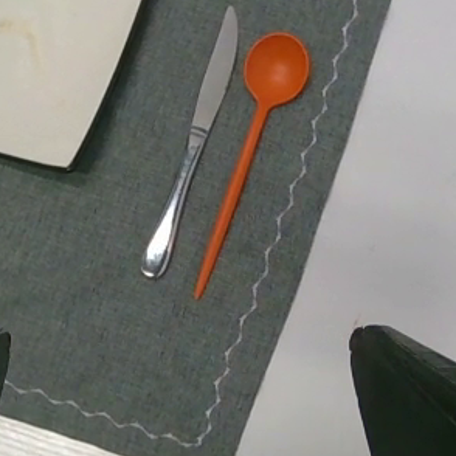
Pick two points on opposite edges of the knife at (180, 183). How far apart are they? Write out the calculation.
Physical size ~ 18.1 cm
Endpoints: (150, 276), (236, 19)
Apparent size = sqrt((236 - 150)**2 + (276 - 19)**2) = 271 px
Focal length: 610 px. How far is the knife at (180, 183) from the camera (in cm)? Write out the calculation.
Depth = focal length * physical size / apparent size = 610 * 18.1 / 271 = 40.7 cm
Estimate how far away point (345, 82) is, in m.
0.39
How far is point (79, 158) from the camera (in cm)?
37.7
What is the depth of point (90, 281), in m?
0.39
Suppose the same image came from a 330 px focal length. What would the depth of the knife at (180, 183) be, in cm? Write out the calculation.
Depth = focal length * physical size / apparent size = 330 * 18.1 / 271 = 22.0 cm
